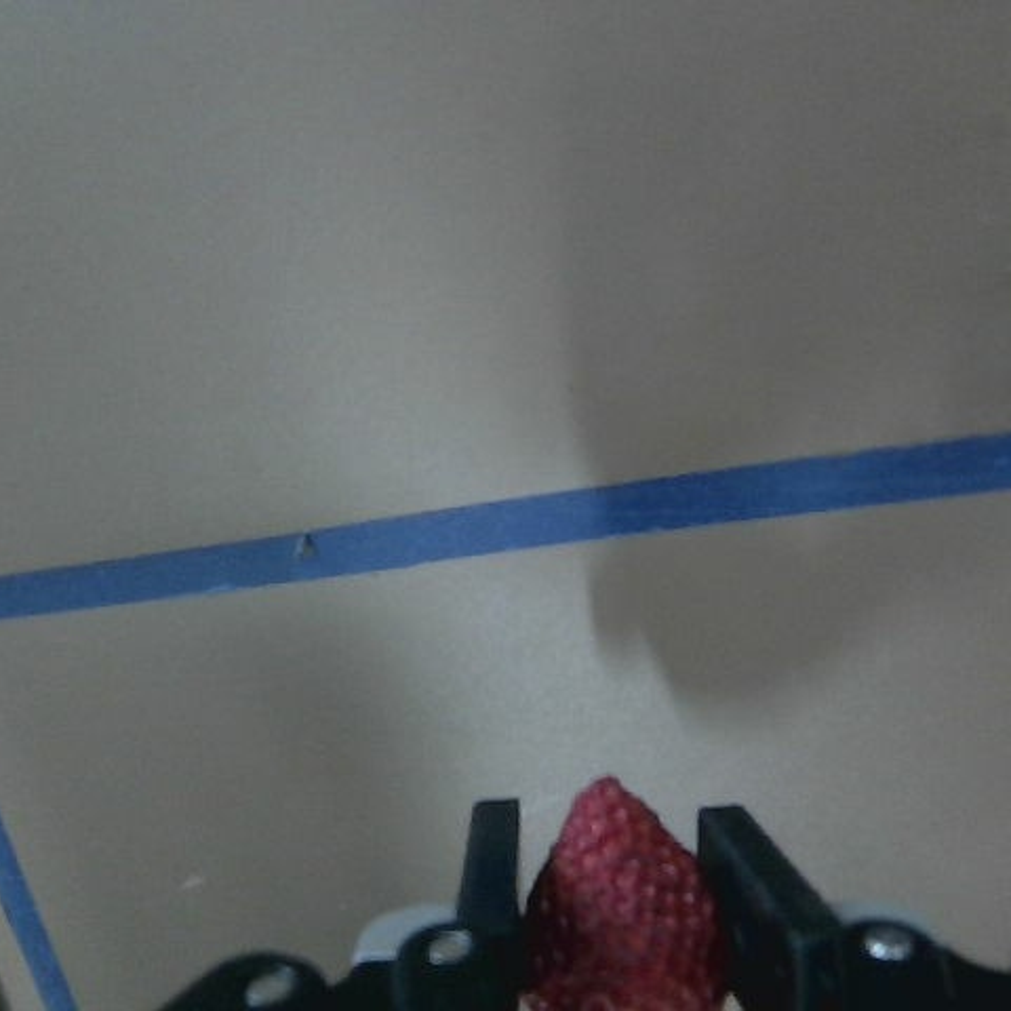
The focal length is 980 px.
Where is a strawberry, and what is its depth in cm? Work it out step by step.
Pixel: (620, 910)
Edge pixels: (531, 894), (708, 894)
Apparent span = 708 - 531 = 177 px
Actual span ≈ 2.4 cm
Depth = focal length · actual span / apparent span = 980 · 2.4 / 177 = 13.3 cm
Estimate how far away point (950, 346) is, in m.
0.156
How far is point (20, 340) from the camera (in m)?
0.189
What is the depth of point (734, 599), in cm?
17.6
